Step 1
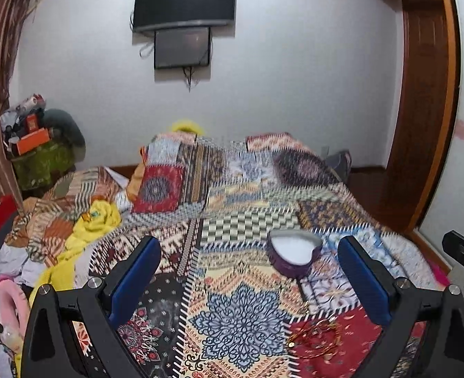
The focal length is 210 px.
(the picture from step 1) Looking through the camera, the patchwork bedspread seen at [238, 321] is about 25 cm away.
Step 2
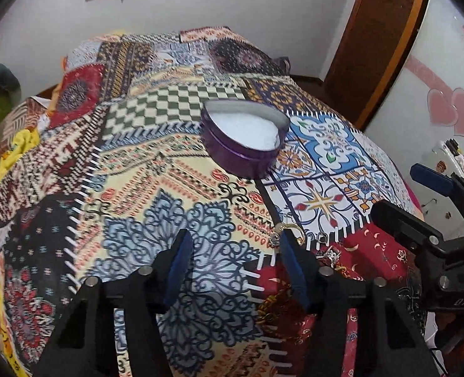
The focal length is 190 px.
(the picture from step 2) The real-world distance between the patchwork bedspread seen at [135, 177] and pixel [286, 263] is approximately 15 cm.
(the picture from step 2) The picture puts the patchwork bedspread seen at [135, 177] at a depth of 16 cm.
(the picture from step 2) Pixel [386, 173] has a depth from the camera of 23 cm.
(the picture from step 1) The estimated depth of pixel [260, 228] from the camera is 43 cm.
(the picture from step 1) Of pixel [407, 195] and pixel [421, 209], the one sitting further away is pixel [407, 195].
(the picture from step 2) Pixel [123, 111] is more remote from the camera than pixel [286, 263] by 12 cm.
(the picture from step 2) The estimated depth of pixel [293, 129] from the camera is 25 cm.
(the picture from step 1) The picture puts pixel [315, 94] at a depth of 152 cm.
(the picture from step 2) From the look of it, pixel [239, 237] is 14 cm from the camera.
